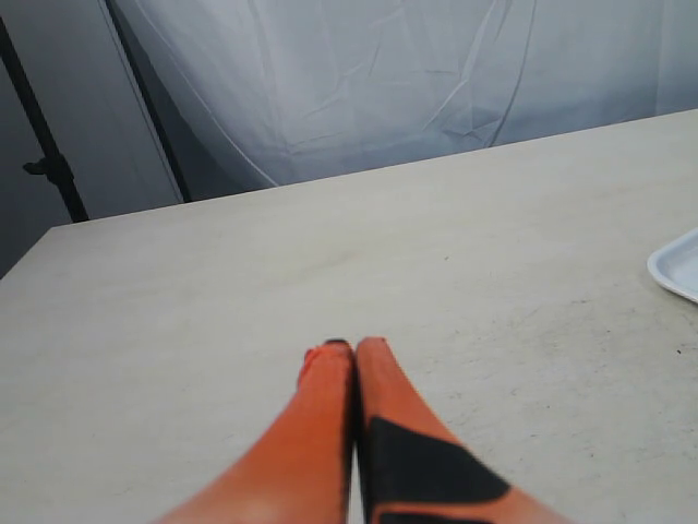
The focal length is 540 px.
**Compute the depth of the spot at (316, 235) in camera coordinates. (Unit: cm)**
I'd estimate 59.3 centimeters.

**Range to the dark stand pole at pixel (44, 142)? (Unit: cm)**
Looks like 74.6 centimeters.

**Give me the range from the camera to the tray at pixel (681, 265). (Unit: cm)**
About 43.2 centimeters.

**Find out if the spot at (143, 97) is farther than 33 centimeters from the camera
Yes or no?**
Yes

